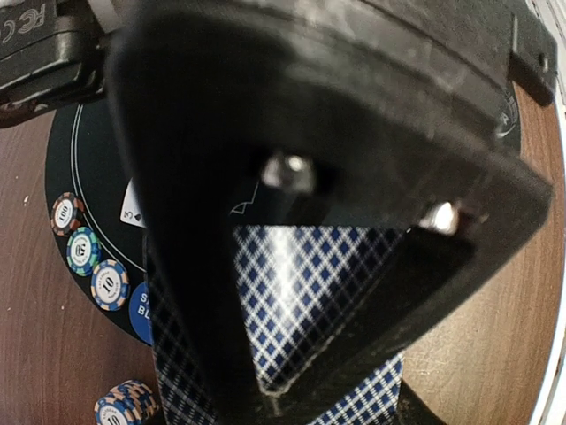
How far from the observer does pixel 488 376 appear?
0.160 m

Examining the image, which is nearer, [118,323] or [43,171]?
[118,323]

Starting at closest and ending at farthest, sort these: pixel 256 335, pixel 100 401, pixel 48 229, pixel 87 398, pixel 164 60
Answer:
pixel 164 60 < pixel 256 335 < pixel 100 401 < pixel 87 398 < pixel 48 229

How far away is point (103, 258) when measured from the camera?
21.2 cm

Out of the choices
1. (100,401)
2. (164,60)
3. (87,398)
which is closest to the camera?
(164,60)

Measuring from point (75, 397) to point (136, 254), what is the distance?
0.526 ft

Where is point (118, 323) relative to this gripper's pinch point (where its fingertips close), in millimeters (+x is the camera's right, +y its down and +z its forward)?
(-138, 27, 106)

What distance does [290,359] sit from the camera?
63 millimetres

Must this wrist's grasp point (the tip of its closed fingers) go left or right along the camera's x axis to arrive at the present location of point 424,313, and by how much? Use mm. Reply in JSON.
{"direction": "right", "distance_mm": 22}

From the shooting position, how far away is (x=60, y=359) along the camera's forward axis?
0.203m

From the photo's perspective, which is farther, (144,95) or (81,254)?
(81,254)

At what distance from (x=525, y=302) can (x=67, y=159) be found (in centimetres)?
42.6

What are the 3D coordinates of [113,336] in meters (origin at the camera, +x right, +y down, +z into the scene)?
(-0.144, 0.094, 0.201)

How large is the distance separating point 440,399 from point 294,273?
0.180 metres

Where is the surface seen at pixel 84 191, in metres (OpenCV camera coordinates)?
(-0.191, -0.028, 0.229)

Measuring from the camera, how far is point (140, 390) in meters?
0.180

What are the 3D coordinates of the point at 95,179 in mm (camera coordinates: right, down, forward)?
(-178, -39, 230)

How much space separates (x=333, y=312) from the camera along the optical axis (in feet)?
0.211

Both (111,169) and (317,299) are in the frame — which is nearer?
(317,299)

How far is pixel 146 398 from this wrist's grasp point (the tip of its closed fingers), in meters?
0.159

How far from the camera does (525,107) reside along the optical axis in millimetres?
195

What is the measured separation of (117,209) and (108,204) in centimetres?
1.2

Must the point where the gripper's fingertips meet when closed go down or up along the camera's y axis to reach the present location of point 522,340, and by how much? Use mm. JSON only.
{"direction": "down", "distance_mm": 34}

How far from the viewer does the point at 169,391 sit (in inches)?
2.37

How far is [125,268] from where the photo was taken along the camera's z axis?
20.7 cm

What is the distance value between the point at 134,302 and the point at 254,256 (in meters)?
0.180

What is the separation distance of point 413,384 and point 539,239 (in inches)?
5.68
